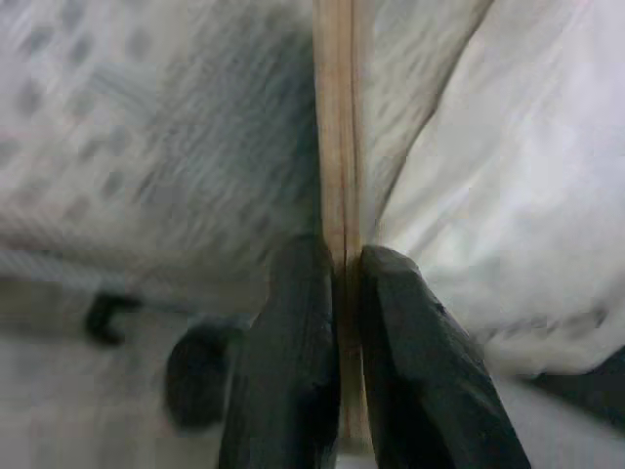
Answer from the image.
[request] quick check: the surface at (507, 164) or the surface at (333, 424) closer to cam?
[reply] The surface at (333, 424)
[request] quick check: the surface at (392, 286) or the surface at (106, 127) closer to cam?
[reply] The surface at (392, 286)
[request] quick check: the surface at (343, 108) or the surface at (395, 151) closer to cam?
[reply] The surface at (343, 108)
